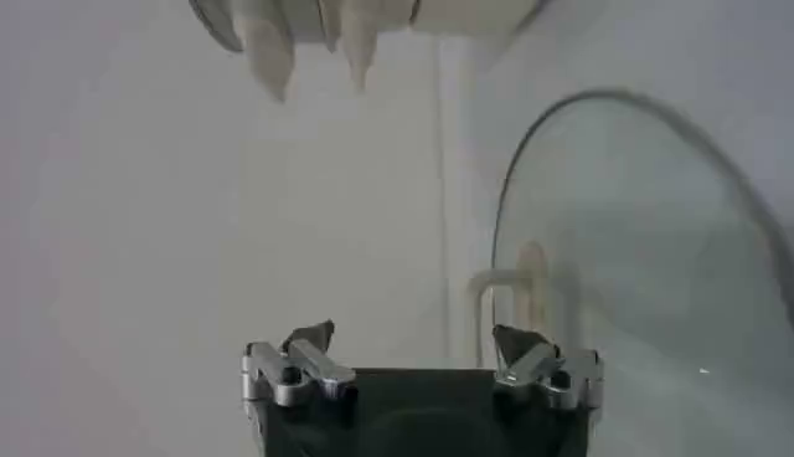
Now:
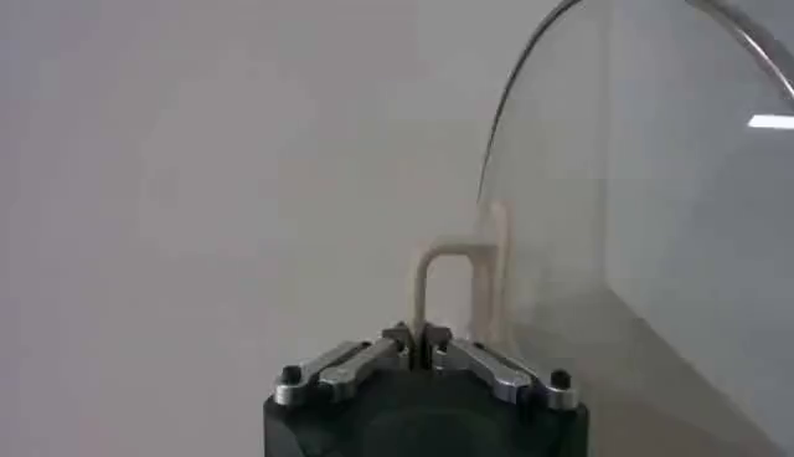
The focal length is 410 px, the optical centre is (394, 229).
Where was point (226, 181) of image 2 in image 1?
[71, 275]
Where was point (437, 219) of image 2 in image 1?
[289, 321]
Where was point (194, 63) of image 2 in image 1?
[52, 159]
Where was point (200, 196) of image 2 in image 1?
[37, 289]
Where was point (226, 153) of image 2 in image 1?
[75, 246]
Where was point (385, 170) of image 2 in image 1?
[240, 272]
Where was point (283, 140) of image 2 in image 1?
[139, 238]
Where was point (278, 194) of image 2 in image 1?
[127, 290]
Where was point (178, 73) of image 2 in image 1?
[32, 166]
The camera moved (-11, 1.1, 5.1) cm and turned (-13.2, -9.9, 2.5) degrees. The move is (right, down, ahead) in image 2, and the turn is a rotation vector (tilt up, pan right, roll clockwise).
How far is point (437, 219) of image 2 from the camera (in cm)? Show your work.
In image 1: (289, 321)
Lens distortion: small
With the camera's turn undone = (289, 321) rotated by (13.2, 9.9, -2.5) degrees = (366, 226)
Disparity in x = 366 − 437 = -71 px
Pixels from centre = 366 − 394 = -28 px
Depth = (focal length × move right − pixels from centre × move ahead) / disparity = (410 × (-11) − (-28) × 5.1) / (-71) = (-4510 − (-142.8)) / (-71) = -4367.2 / (-71) = 61.5 cm
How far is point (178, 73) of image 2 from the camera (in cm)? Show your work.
In image 1: (32, 166)
Lens distortion: small
With the camera's turn undone = (32, 166) rotated by (13.2, 9.9, -2.5) degrees = (123, 92)
Disparity in x = 123 − 178 = -55 px
Pixels from centre = 123 − 394 = -271 px
Depth = (focal length × move right − pixels from centre × move ahead) / disparity = (410 × (-11) − (-271) × 5.1) / (-55) = (-4510 − (-1382.1)) / (-55) = -3127.9 / (-55) = 56.9 cm
